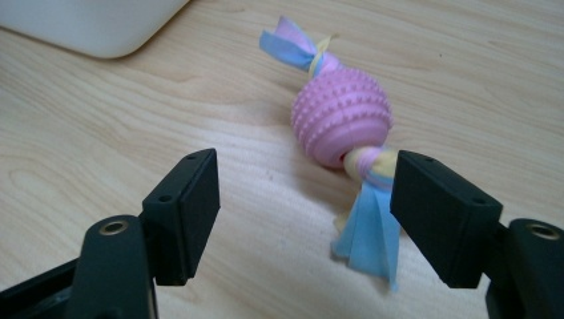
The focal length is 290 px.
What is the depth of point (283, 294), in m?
0.149
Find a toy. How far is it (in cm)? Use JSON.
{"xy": [341, 113], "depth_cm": 14.6}
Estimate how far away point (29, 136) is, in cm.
20.2
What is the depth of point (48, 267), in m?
0.157
